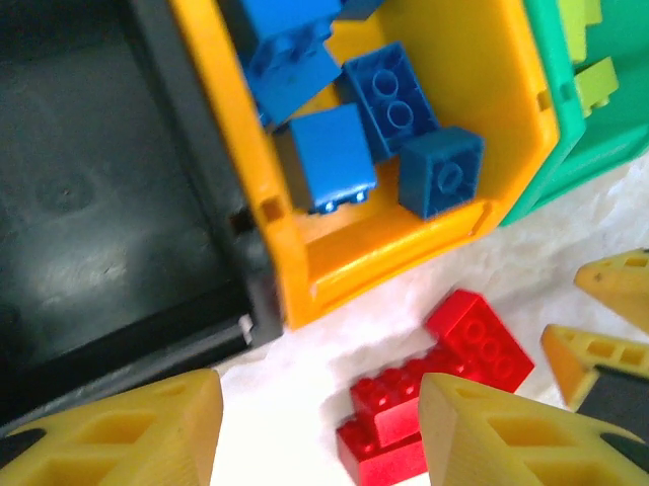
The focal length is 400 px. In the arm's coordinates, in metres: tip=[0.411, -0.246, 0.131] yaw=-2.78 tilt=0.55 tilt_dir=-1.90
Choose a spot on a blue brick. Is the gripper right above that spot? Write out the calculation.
Blue brick: pixel (379, 81)
Spot straight below the gripper: (261, 329)
Error right in the picture: about 0.060 m
Error up in the picture: about 0.108 m
Picture right, in the arm's axes = (cos(yaw), sin(yaw)) = (cos(-2.78), sin(-2.78)) = (-0.935, -0.354)
Picture up, in the arm's axes = (-sin(yaw), cos(yaw)) = (0.354, -0.935)
Move = error right * picture right + error up * picture up = 0.060 * (-0.935, -0.354) + 0.108 * (0.354, -0.935) = (-0.018, -0.122) m
Goal = tip + move = (0.411, -0.246) + (-0.018, -0.122) = (0.393, -0.368) m
Distance to move = sqrt((-0.018)^2 + (-0.122)^2) = 0.123 m
Lined up (within 0.02 m)? 0.123 >= 0.02, so no
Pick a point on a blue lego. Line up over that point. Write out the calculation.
Blue lego: pixel (440, 166)
Spot straight below the gripper: (261, 329)
Error right in the picture: about 0.075 m
Error up in the picture: about 0.065 m
Picture right, in the arm's axes = (cos(yaw), sin(yaw)) = (cos(-2.78), sin(-2.78)) = (-0.935, -0.354)
Picture up, in the arm's axes = (-sin(yaw), cos(yaw)) = (0.354, -0.935)
Move = error right * picture right + error up * picture up = 0.075 * (-0.935, -0.354) + 0.065 * (0.354, -0.935) = (-0.047, -0.087) m
Goal = tip + move = (0.411, -0.246) + (-0.047, -0.087) = (0.364, -0.333) m
Distance to move = sqrt((-0.047)^2 + (-0.087)^2) = 0.099 m
Already lined up (within 0.02 m)? 0.099 >= 0.02, so no
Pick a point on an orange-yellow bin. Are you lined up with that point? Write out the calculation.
Orange-yellow bin: pixel (470, 48)
Spot straight below the gripper: (261, 329)
Error right in the picture: about 0.083 m
Error up in the picture: about 0.113 m
Picture right, in the arm's axes = (cos(yaw), sin(yaw)) = (cos(-2.78), sin(-2.78)) = (-0.935, -0.354)
Picture up, in the arm's axes = (-sin(yaw), cos(yaw)) = (0.354, -0.935)
Move = error right * picture right + error up * picture up = 0.083 * (-0.935, -0.354) + 0.113 * (0.354, -0.935) = (-0.038, -0.135) m
Goal = tip + move = (0.411, -0.246) + (-0.038, -0.135) = (0.373, -0.381) m
Distance to move = sqrt((-0.038)^2 + (-0.135)^2) = 0.140 m
Lined up (within 0.02 m)? 0.140 >= 0.02, so no
